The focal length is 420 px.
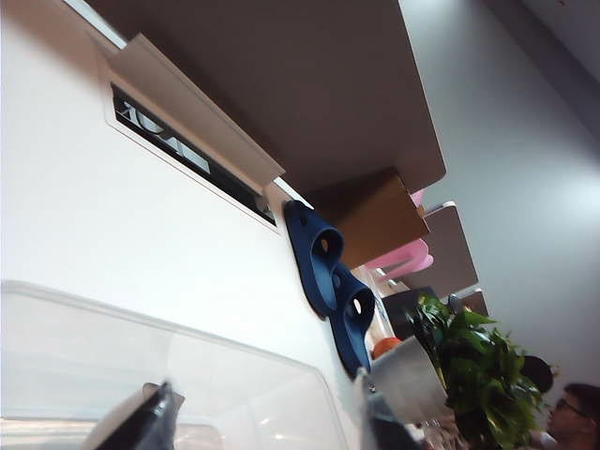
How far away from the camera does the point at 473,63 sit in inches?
144.03

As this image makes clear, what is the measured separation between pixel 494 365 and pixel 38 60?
0.746m

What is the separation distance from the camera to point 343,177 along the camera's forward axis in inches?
36.53

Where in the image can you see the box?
(235,376)

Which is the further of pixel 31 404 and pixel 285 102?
pixel 285 102

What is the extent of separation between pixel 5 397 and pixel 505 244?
3.645 m

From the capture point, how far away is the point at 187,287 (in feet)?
1.450

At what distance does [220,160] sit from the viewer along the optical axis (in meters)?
0.707

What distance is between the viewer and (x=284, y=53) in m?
0.594

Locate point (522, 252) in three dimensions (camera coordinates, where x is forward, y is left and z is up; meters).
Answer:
(3.387, -1.700, -0.211)

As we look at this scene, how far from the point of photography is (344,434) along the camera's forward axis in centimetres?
33.7

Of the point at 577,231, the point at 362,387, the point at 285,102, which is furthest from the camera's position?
the point at 577,231

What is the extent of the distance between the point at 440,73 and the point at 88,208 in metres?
3.846

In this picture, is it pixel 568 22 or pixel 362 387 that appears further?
pixel 568 22

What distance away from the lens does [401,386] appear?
78.4 centimetres

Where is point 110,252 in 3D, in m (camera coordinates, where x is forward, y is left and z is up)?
(0.359, 0.166, -0.022)

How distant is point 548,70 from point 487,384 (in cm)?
362.8

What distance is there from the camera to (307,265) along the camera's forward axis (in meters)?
0.799
